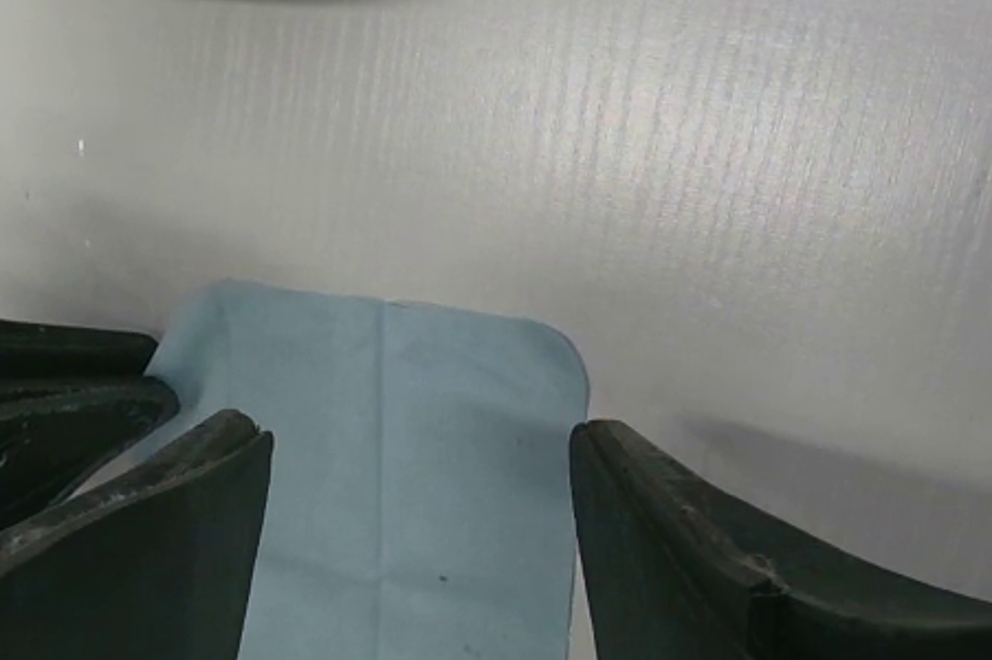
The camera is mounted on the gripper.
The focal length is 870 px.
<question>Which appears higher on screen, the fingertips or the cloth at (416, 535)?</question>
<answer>the fingertips</answer>
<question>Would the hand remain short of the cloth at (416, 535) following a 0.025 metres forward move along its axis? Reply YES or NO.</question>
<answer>NO</answer>
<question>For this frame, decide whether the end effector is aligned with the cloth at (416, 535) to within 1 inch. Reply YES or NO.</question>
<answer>NO</answer>
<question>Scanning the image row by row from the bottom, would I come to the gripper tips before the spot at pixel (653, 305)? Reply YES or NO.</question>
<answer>YES</answer>
